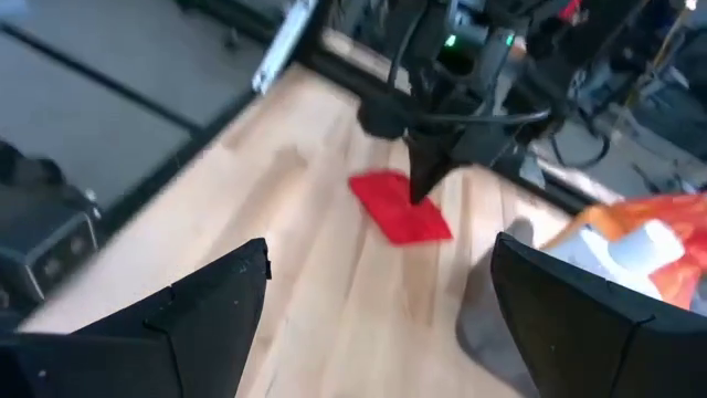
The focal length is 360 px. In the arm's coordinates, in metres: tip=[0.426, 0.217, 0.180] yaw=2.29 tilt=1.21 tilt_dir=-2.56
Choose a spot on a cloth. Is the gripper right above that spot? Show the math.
Cloth: at (400, 207)
Where the gripper would land: below the picture
Error right in the picture ≈ 0.116 m
Error up in the picture ≈ 0.239 m
Picture right, in the arm's axes = (cos(yaw), sin(yaw)) = (cos(2.29), sin(2.29)) = (-0.659, 0.752)
Picture up, in the arm's axes = (-sin(yaw), cos(yaw)) = (-0.752, -0.659)
Move = error right · picture right + error up · picture up = 0.116 · (-0.659, 0.752) + 0.239 · (-0.752, -0.659) = (-0.256, -0.070) m
Goal = tip + move = (0.426, 0.217) + (-0.256, -0.070) = (0.170, 0.147) m
Distance to move = √((-0.256)² + (-0.070)²) = 0.265 m
Lined up (within 0.02 m)? 0.265 ≥ 0.02, so no
